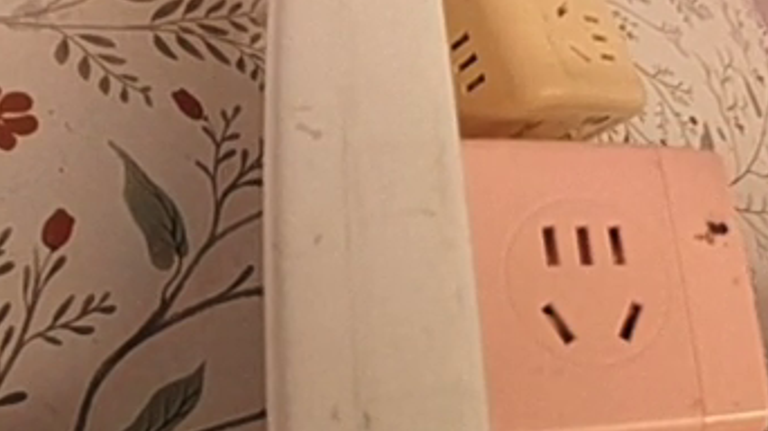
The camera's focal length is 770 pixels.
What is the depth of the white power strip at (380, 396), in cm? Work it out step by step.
Physical size ~ 2.8 cm
Endpoints: (271, 406), (483, 388)
Size in pixels = sqrt((483 - 271)**2 + (406 - 388)**2) = 213 px
Distance from the camera = focal length * physical size / size in pixels = 770 * 2.8 / 213 = 10.1 cm
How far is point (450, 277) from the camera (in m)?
0.105
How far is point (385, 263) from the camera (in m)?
0.105
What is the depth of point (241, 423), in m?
0.166
